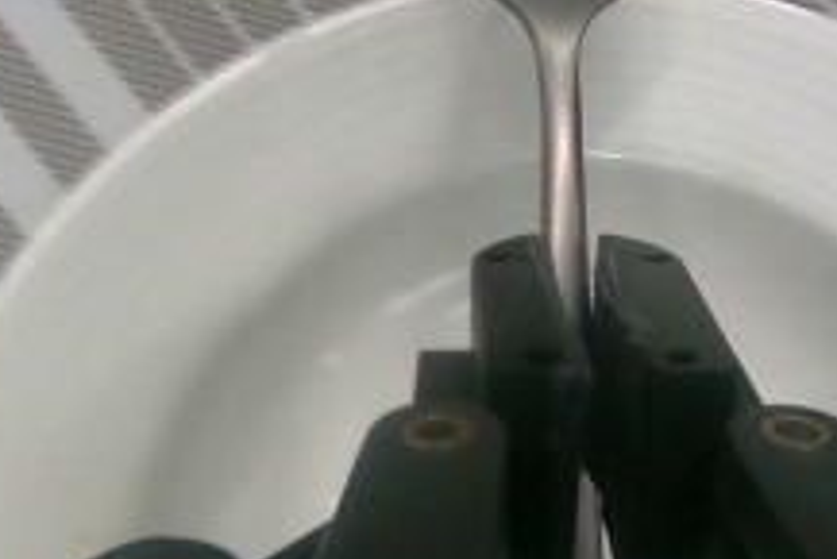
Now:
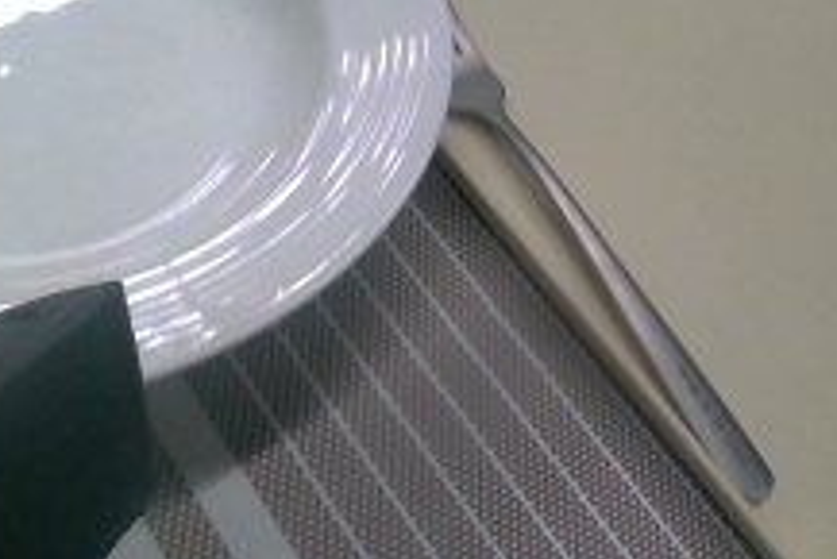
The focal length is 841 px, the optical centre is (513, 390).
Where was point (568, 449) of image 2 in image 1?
out of view
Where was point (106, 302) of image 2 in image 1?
on the gripper
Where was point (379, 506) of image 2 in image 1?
out of view
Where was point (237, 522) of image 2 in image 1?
out of view
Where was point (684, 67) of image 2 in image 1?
out of view
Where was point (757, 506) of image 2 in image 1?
out of view
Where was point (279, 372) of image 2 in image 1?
out of view
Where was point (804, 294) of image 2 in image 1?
out of view
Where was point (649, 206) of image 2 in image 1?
out of view
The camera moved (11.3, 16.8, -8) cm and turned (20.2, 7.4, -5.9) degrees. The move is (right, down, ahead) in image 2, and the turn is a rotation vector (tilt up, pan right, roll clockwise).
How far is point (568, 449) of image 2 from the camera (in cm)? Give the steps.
Same point in image 1: out of view, so can't triangulate
Depth ≈ 20.7 cm
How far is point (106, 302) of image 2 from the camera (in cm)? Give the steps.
Same point in image 1: it moves with the camera, so can't triangulate
Depth ≈ 7.8 cm
